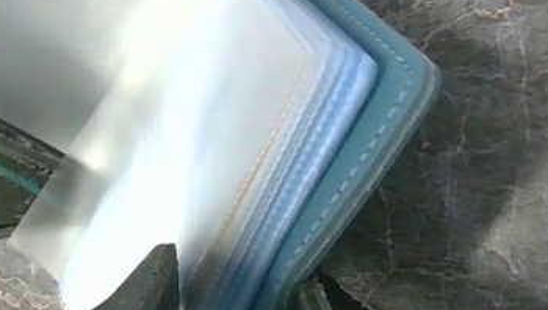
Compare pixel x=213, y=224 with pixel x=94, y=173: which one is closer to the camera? Comparing pixel x=213, y=224 and pixel x=94, y=173, the smaller distance from the camera belongs to pixel x=213, y=224.
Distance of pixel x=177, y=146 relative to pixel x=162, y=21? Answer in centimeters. The estimated distance from pixel x=177, y=146 to pixel x=162, y=21 is 2.8cm.
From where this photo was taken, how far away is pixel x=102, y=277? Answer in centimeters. The distance from the camera to pixel x=102, y=277 is 16.4cm.
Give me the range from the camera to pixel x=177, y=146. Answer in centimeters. The distance from the camera to pixel x=177, y=146 is 14.6cm.
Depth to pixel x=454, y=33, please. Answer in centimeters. The range from the camera to pixel x=454, y=33 is 14.2cm.
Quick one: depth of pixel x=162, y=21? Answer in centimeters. The depth of pixel x=162, y=21 is 15.0cm.
